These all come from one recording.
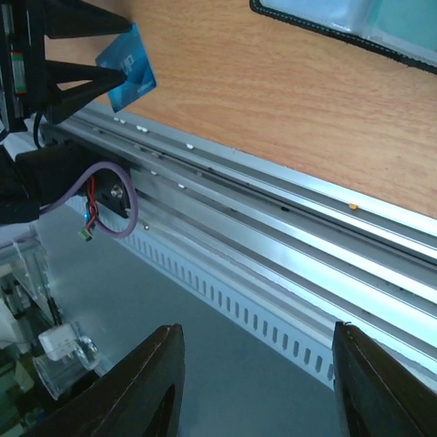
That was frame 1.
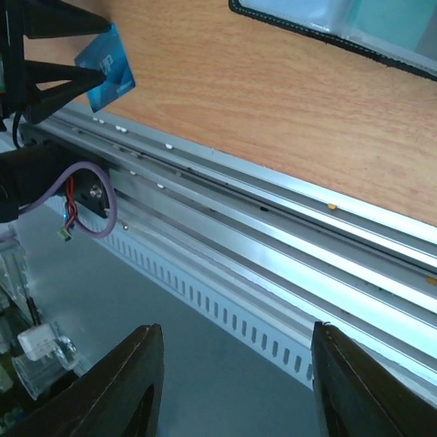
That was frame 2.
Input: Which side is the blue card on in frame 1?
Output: Left
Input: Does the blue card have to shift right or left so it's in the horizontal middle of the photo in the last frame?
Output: Right
